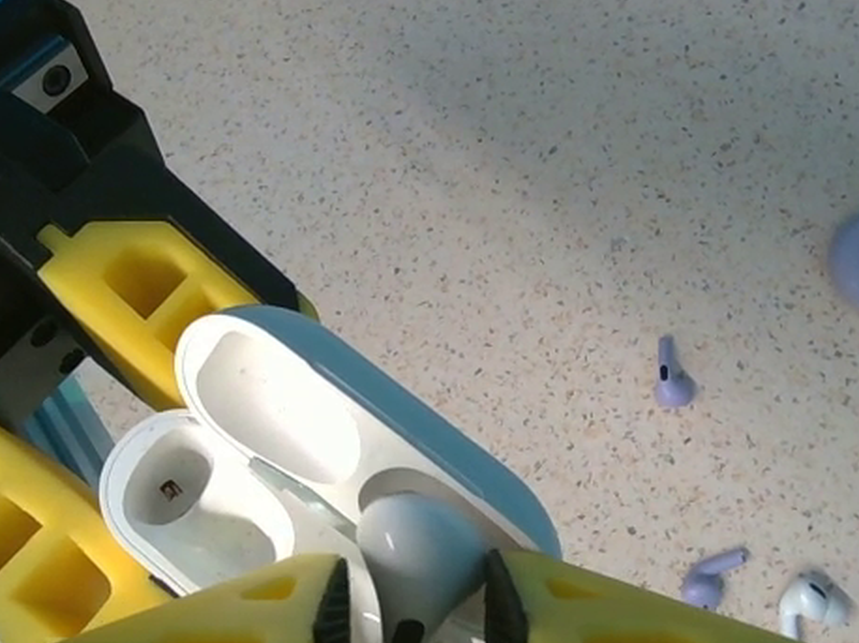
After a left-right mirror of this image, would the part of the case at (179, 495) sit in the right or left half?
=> Right
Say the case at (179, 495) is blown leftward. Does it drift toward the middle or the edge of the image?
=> The edge
